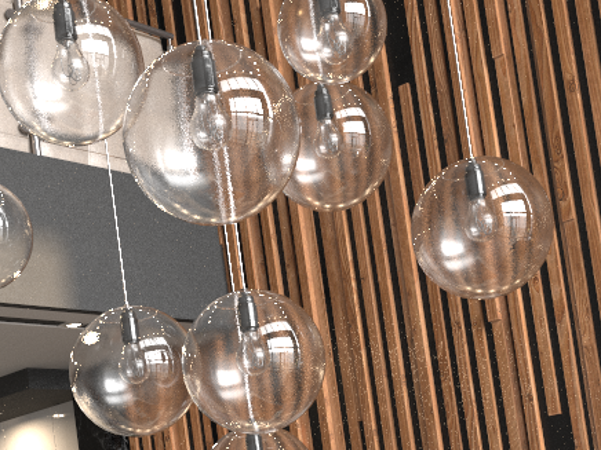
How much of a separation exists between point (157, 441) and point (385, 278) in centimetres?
146

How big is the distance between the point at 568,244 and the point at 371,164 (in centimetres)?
222

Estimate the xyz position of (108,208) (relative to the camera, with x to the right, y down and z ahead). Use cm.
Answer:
(-77, -6, 496)

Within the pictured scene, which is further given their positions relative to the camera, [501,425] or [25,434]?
[25,434]

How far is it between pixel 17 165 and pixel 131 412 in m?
2.74

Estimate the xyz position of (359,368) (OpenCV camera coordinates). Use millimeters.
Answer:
(236, 565, 4828)

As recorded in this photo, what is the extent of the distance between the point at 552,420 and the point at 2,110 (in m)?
2.38

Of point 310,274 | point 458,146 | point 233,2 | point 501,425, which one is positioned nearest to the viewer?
point 501,425

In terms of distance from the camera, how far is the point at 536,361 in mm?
4357

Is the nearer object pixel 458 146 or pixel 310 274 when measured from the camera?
pixel 458 146

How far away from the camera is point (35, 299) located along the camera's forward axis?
4.53 metres

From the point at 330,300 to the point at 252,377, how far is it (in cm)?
313

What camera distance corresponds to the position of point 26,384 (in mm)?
5620

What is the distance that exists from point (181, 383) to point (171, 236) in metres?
3.11

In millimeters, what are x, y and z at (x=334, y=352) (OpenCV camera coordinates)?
(140, 518, 4955)

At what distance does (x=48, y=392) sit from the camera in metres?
5.79

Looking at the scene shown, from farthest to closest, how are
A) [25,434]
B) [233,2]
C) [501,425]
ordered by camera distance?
[25,434] > [233,2] > [501,425]

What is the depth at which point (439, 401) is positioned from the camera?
4.60 metres

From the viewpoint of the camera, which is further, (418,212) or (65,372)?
(65,372)

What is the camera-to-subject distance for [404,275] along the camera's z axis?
4.77m

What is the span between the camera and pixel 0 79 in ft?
6.01

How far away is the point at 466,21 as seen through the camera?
4723mm

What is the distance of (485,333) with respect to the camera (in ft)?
14.8
